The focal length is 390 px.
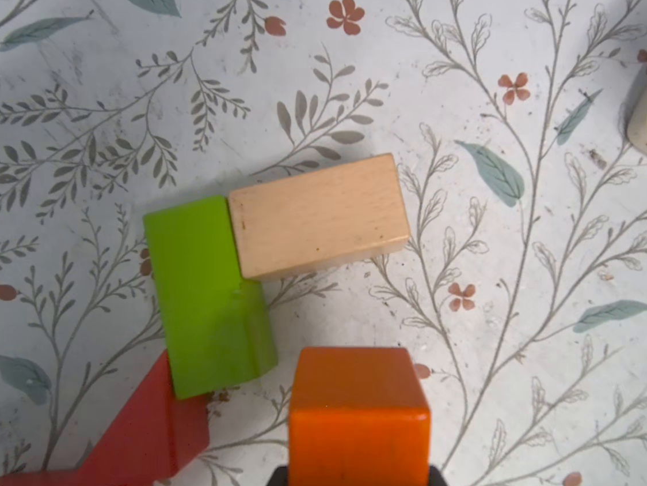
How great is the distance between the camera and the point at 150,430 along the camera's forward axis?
13.0 centimetres

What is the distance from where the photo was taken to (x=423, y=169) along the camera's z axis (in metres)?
0.163

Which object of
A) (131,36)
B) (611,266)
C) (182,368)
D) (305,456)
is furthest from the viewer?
(131,36)

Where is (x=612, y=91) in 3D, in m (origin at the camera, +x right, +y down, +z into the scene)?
(0.125, -0.061, 0.161)

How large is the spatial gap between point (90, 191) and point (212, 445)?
4.40 inches

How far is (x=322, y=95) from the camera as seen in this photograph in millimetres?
172

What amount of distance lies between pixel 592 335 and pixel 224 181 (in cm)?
16.4

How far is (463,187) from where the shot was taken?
16.1 cm

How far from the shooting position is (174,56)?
7.07 inches

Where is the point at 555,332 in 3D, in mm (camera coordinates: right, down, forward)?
(95, 34, 149)

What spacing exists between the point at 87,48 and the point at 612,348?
25.4 centimetres

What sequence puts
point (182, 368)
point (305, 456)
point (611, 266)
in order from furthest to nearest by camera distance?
point (611, 266) > point (182, 368) > point (305, 456)

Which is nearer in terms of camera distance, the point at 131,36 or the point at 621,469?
the point at 621,469

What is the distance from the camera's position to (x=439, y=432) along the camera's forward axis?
14.8cm

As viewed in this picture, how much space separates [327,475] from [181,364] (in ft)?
0.240

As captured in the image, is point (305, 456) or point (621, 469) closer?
point (305, 456)

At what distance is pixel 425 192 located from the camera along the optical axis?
0.162 metres

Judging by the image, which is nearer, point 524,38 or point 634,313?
point 634,313

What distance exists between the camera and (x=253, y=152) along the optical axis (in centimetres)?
17.1

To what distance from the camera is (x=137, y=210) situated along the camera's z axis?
17.1 centimetres

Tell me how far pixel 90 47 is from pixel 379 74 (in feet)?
0.418

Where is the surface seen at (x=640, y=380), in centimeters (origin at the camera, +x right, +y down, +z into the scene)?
(12.8, 5.2, 14.4)

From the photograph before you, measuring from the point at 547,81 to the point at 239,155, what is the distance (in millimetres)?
136
